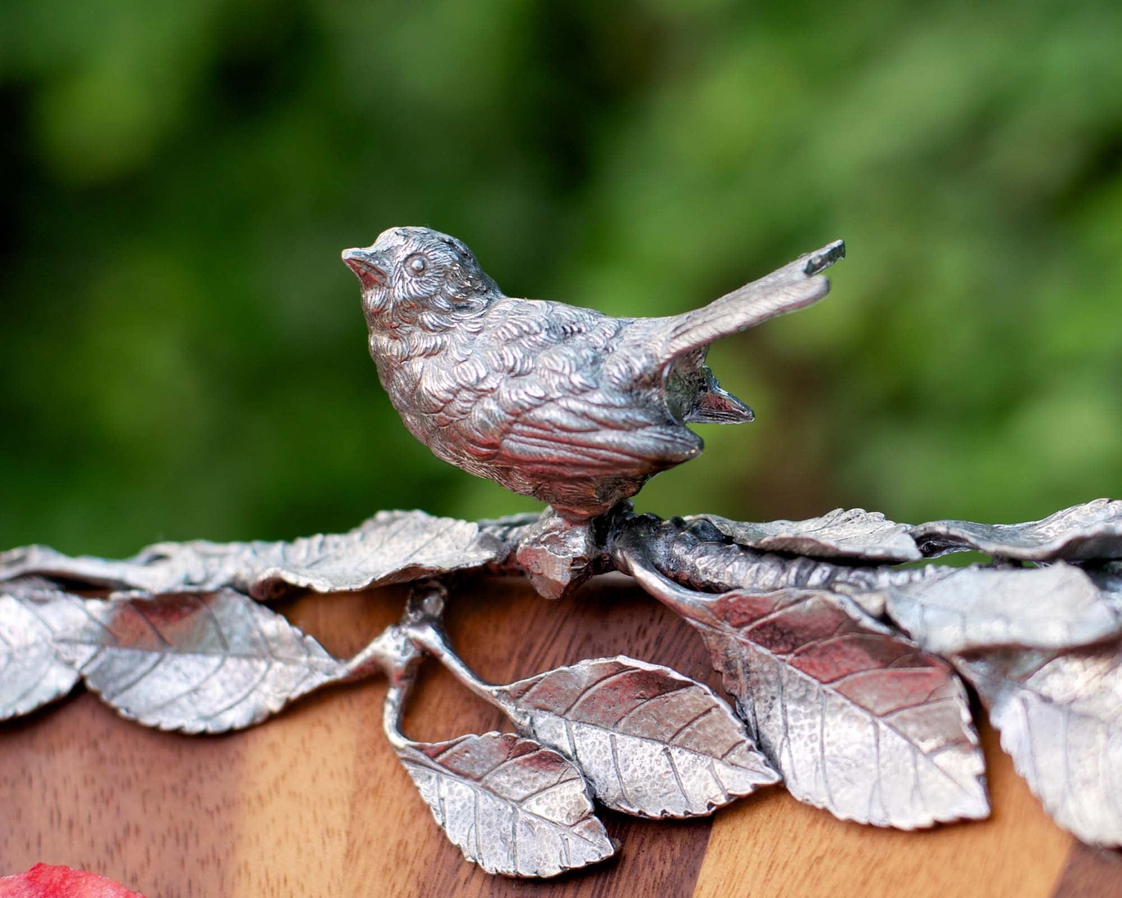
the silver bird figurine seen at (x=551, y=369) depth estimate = 15.7 centimeters
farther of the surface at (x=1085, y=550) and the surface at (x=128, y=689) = the surface at (x=128, y=689)
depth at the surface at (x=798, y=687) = 15.1 centimeters
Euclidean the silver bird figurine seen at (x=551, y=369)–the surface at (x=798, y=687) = 3.9 centimeters
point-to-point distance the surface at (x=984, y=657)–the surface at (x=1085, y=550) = 1.4 centimeters
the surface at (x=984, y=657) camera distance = 14.3 centimeters
